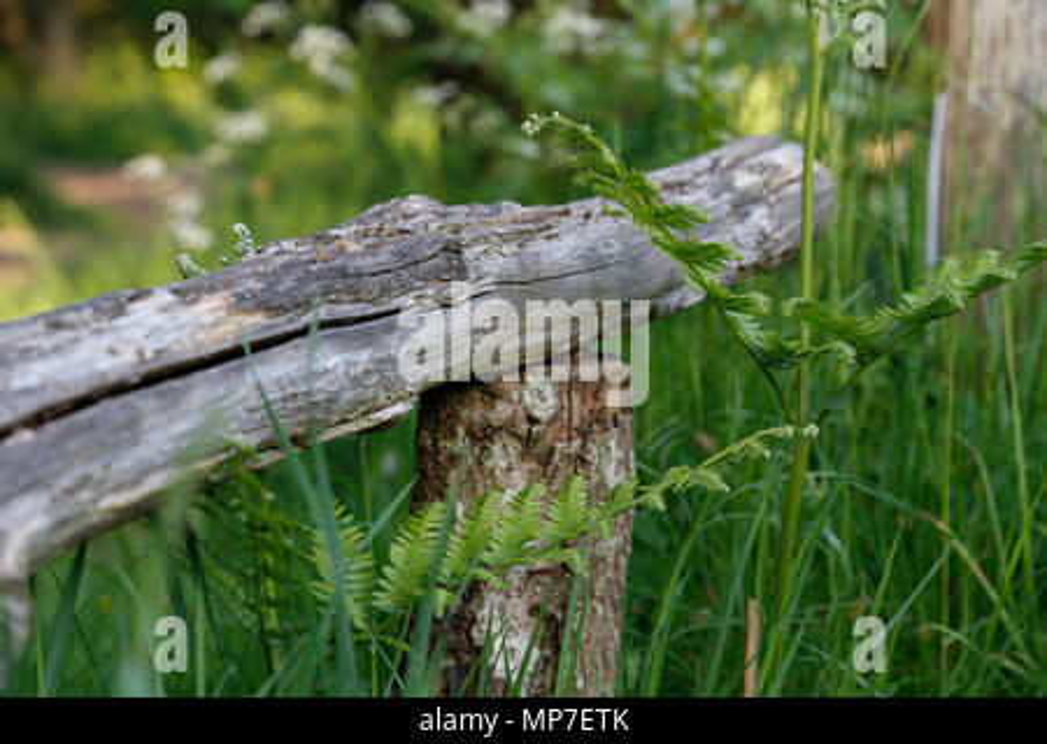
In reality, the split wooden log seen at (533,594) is 15.0 centimetres wide.
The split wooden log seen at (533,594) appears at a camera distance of 111.0 centimetres.
